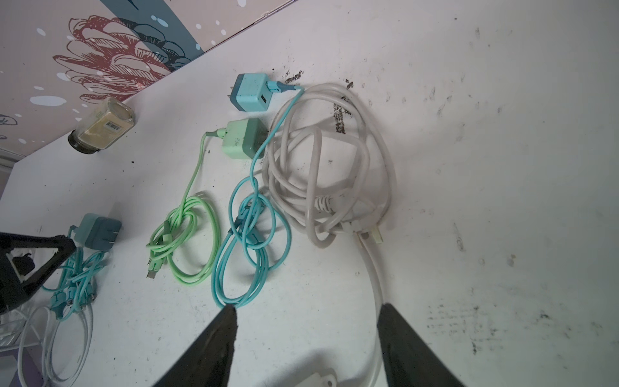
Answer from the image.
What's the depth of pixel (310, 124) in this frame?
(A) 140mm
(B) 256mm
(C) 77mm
B

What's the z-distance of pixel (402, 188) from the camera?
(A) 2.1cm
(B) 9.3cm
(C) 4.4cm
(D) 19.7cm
D

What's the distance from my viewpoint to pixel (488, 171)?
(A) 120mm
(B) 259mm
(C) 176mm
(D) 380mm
C

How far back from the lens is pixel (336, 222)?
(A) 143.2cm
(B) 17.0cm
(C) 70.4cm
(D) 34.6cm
B

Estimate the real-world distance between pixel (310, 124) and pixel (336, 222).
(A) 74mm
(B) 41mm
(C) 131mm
C

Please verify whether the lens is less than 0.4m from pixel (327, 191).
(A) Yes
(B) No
A

